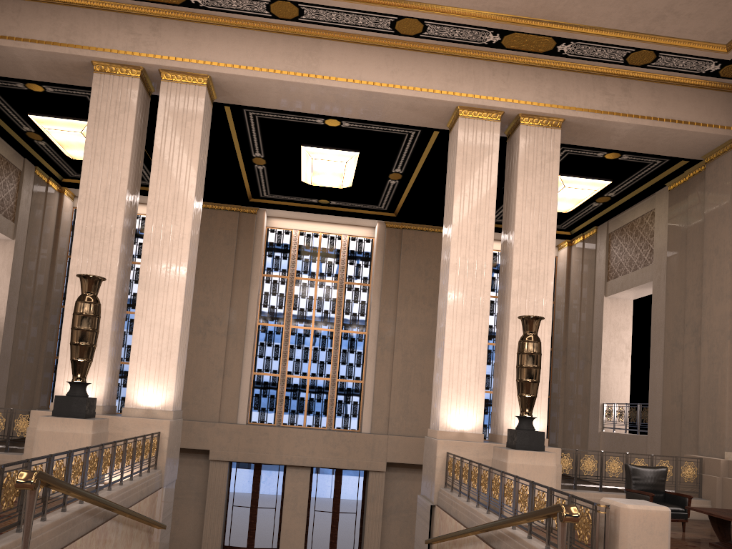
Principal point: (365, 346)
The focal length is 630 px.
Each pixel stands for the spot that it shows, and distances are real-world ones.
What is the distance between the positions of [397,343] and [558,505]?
1223cm

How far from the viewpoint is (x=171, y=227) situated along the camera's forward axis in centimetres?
966

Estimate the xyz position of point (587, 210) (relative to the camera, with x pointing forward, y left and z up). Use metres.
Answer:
(15.27, -5.36, 3.30)

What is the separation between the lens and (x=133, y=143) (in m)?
9.76

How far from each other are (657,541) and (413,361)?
12.2 meters

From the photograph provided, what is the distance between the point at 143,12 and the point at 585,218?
11043mm

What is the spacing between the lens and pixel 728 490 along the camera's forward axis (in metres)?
9.79

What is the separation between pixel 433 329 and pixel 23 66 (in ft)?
35.1

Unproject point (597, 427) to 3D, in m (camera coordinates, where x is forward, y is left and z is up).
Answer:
(15.04, -5.54, -1.92)

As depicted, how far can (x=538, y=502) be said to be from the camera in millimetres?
5801

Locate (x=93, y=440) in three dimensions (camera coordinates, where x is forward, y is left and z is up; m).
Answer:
(7.81, 3.38, -1.16)

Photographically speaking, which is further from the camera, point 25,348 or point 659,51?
point 25,348

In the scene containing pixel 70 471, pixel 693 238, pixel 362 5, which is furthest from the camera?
pixel 693 238

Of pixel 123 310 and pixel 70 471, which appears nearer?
pixel 70 471

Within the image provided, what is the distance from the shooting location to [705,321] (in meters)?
11.0

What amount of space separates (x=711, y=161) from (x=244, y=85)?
27.0ft

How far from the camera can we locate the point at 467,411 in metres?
9.88

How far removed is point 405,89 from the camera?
1005 cm

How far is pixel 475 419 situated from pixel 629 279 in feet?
21.8

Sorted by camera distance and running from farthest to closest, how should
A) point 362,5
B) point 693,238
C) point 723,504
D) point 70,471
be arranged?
1. point 693,238
2. point 723,504
3. point 362,5
4. point 70,471

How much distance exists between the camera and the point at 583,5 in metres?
9.02

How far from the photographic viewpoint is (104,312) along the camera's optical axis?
945 centimetres

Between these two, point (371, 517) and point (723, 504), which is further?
point (371, 517)
